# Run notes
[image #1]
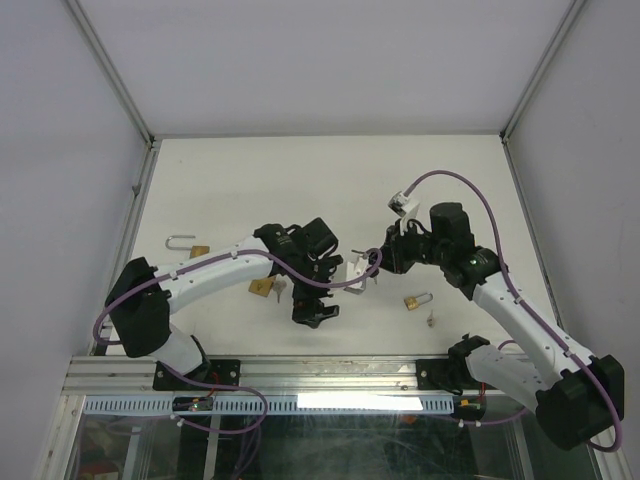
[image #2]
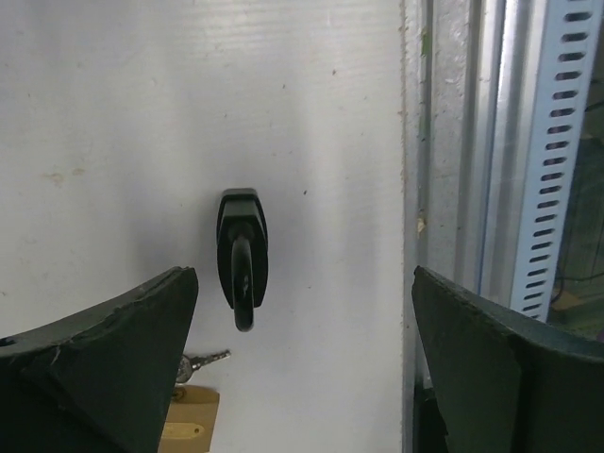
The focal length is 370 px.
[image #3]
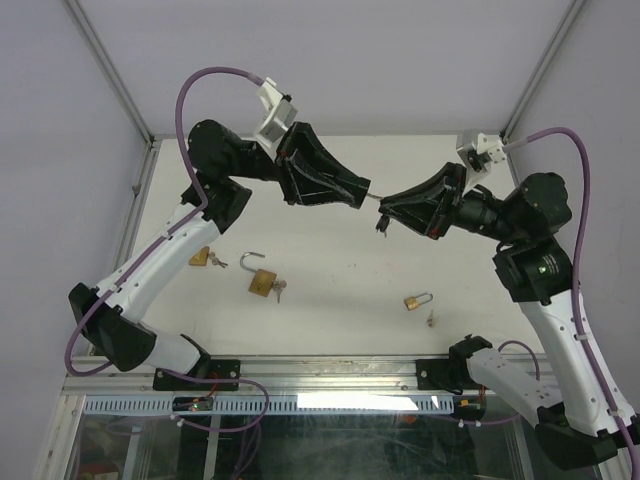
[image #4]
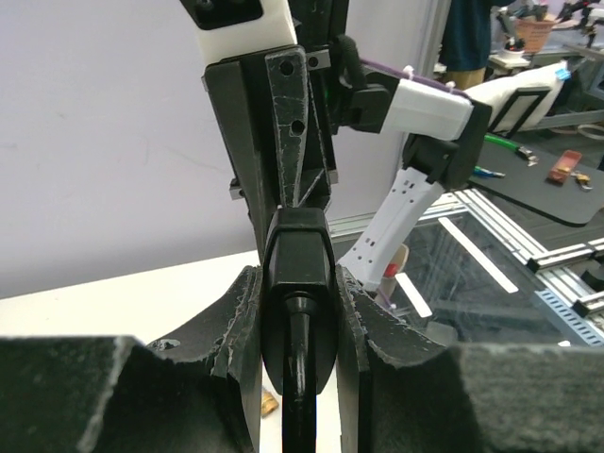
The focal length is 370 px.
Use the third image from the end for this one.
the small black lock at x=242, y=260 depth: 6.2in
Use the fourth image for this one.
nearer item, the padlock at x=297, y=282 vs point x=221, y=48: The padlock at x=297, y=282
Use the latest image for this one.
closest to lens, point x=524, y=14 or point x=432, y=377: Point x=432, y=377
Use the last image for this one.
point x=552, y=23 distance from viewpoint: 87.1in
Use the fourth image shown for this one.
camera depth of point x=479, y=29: 63.5in
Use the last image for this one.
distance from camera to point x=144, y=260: 32.3in
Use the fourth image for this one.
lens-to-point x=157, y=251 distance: 32.1in
